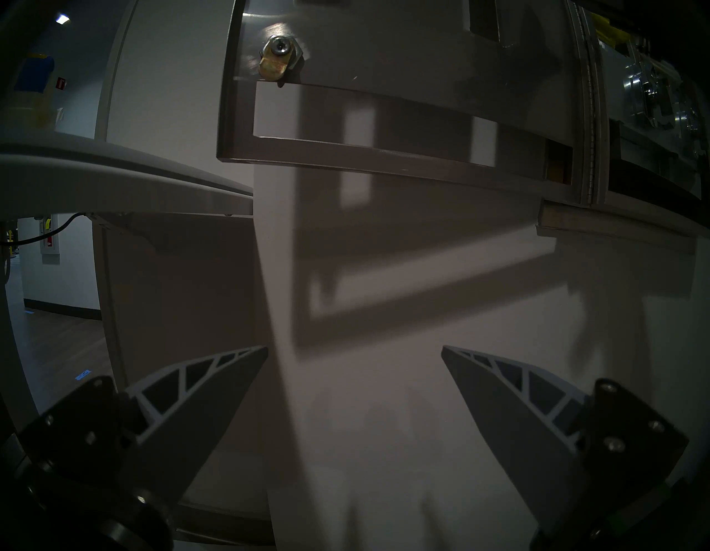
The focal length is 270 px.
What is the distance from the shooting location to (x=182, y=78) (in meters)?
0.556

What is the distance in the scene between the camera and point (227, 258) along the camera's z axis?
1.280 feet

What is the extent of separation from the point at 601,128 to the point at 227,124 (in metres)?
0.304

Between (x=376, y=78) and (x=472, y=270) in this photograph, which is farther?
(x=472, y=270)

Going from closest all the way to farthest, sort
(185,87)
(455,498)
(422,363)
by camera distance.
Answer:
(422,363)
(455,498)
(185,87)

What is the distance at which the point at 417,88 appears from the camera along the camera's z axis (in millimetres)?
172

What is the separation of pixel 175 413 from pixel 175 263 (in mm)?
408

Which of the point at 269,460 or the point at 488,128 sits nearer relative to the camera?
the point at 488,128

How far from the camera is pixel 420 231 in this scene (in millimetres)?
257

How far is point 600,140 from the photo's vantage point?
19.4 centimetres

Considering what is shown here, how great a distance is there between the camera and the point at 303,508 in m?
0.322

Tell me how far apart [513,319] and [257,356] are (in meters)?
0.274

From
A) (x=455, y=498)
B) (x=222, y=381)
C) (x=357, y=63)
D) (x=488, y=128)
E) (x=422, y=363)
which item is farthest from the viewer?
(x=455, y=498)

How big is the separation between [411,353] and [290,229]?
17.6 centimetres

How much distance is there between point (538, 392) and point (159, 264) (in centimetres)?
48.7

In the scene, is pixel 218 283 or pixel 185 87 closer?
pixel 218 283

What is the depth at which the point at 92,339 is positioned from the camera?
144.9cm

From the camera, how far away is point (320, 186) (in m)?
0.245

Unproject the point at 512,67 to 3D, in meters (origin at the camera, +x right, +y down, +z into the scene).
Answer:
(0.126, -0.167, 0.181)

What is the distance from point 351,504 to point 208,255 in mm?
404

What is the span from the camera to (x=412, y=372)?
28.5cm

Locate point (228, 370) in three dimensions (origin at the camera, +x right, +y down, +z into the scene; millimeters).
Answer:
(-42, 31, 86)

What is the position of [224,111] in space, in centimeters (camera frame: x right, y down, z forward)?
(-7.8, -9.9, 14.7)
